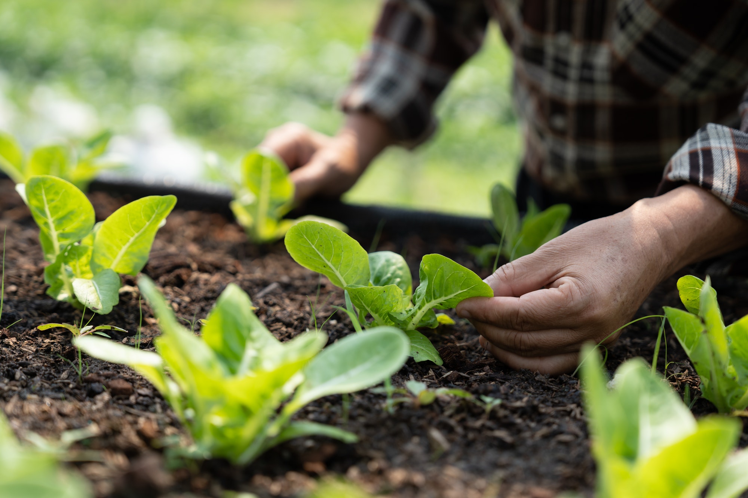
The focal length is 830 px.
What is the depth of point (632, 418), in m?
0.38
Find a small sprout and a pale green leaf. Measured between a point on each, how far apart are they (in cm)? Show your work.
Small sprout: at (250, 375), depth: about 40.9 cm
Pale green leaf: at (184, 353), depth: about 38.0 cm
Difference across the image: about 3.0 cm
Depth difference = 40.9 - 38.0 = 2.9 cm
Straight-line distance = sqrt(difference across the image^2 + depth difference^2) = sqrt(3.0^2 + 2.9^2) = 4.2 cm
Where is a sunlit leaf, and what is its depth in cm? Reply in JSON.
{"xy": [353, 364], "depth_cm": 42.4}
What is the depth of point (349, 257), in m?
0.52
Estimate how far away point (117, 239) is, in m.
0.56
